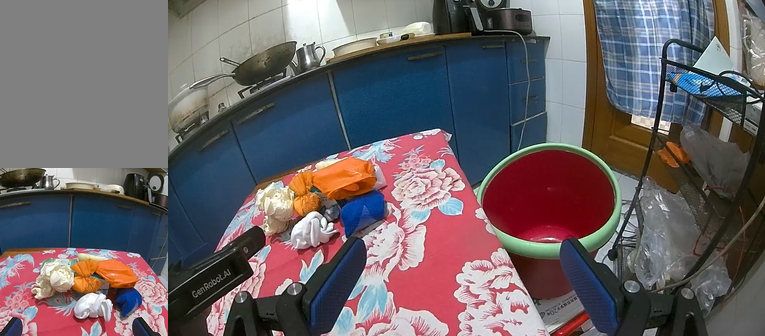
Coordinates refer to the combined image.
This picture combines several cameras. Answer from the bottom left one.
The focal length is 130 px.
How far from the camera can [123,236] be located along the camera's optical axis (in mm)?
916

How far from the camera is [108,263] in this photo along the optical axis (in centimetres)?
29.2

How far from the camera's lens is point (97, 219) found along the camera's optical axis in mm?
769

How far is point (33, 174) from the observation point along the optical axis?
633mm

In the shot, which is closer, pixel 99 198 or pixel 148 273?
pixel 148 273

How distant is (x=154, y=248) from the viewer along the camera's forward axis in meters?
1.17

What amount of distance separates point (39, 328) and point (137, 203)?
3.096 ft

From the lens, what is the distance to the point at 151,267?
1279 mm

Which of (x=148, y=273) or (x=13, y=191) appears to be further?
(x=13, y=191)

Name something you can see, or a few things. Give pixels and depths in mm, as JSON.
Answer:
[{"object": "orange bag", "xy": [115, 273], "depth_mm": 254}, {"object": "white wad", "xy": [93, 306], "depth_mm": 209}, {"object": "blue wad", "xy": [128, 300], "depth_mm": 223}, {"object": "orange knotted wad", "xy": [85, 278], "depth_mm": 258}]

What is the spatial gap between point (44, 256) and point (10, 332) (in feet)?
1.29

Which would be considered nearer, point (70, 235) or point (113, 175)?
point (70, 235)

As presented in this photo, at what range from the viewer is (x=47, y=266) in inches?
8.90

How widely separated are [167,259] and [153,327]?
1.48m

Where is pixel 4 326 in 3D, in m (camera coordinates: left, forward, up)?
(0.152, 0.182, -0.130)

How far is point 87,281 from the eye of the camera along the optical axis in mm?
253

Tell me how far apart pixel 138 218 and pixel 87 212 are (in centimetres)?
43.0

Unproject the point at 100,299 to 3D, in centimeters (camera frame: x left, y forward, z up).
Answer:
(-2.8, 21.1, -8.1)
